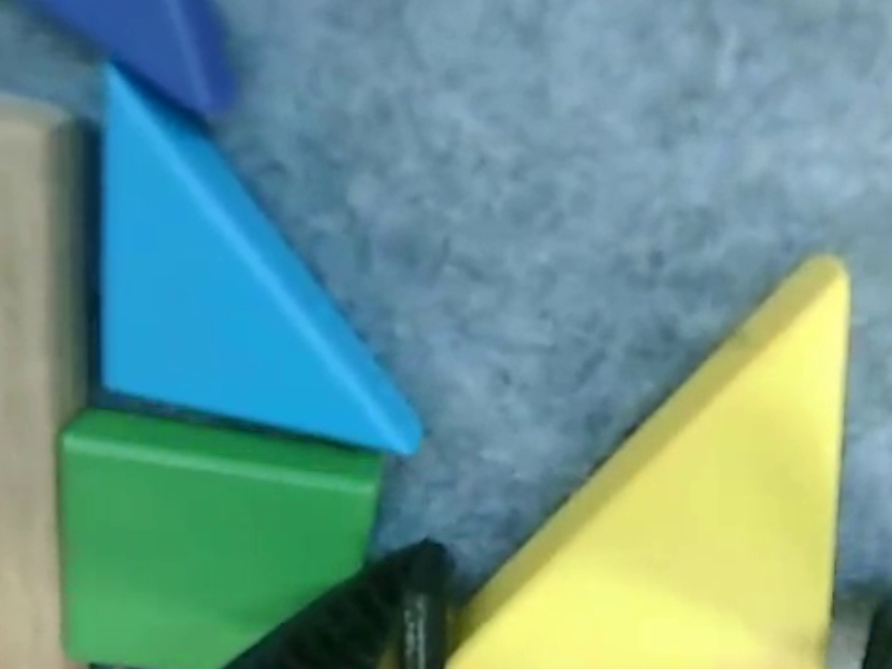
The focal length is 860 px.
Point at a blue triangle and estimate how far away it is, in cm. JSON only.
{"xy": [220, 325], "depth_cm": 8.9}
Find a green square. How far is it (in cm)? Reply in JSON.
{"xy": [202, 531], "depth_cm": 10.2}
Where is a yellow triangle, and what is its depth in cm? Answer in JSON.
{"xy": [654, 627], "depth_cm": 10.8}
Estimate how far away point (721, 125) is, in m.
0.086
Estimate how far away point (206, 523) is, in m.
0.101
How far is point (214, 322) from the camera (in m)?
0.088
